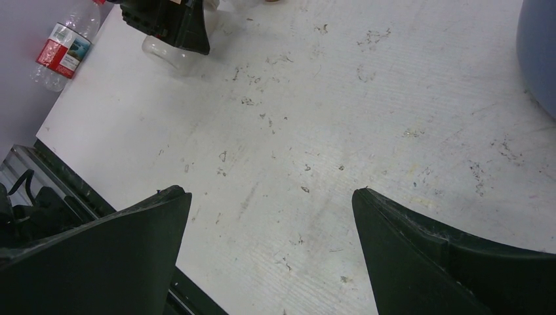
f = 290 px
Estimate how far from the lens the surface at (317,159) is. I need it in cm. 31.2
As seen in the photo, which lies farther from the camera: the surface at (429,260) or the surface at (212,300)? surface at (212,300)
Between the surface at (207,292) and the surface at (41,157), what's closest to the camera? surface at (207,292)
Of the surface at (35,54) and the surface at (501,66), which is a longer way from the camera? surface at (35,54)
